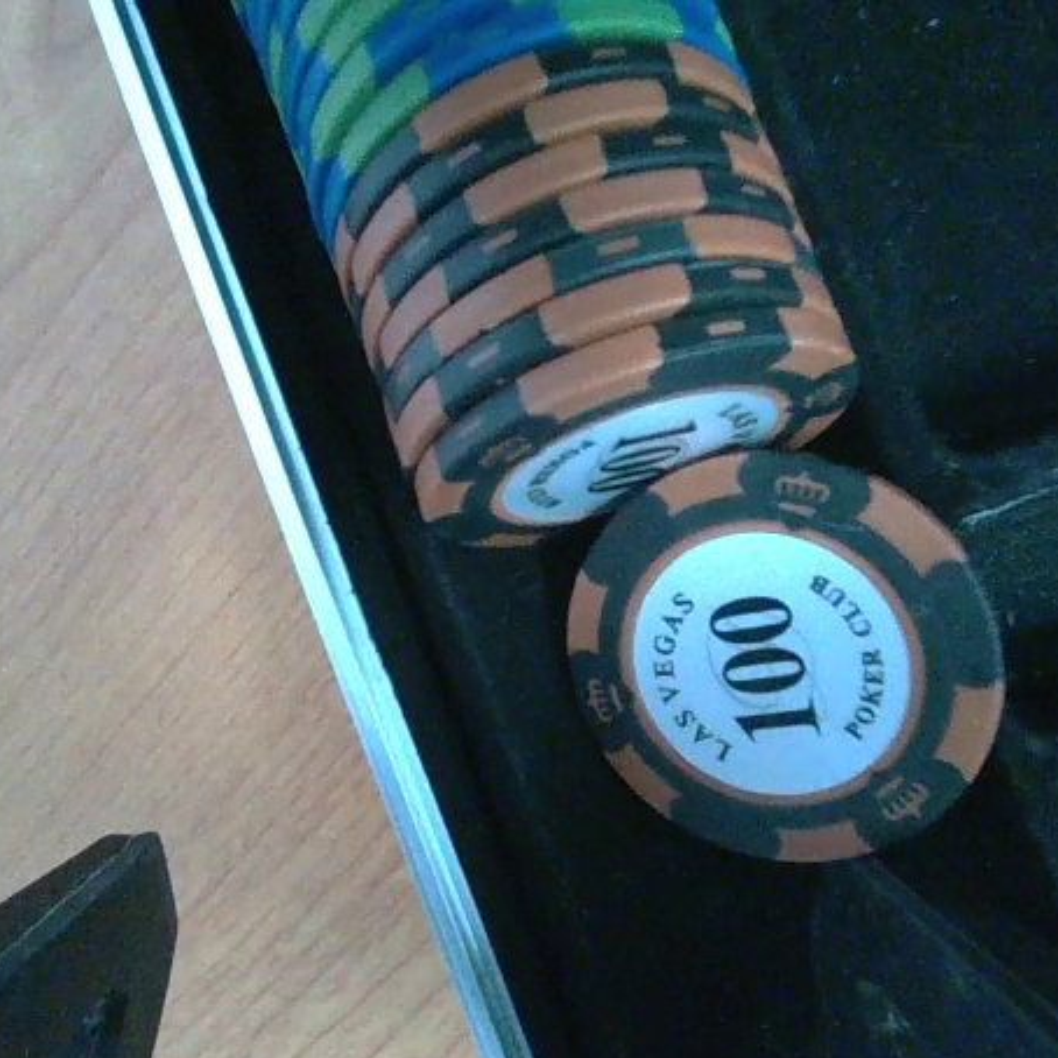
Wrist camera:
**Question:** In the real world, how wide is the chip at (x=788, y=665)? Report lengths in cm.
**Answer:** ~3.7 cm

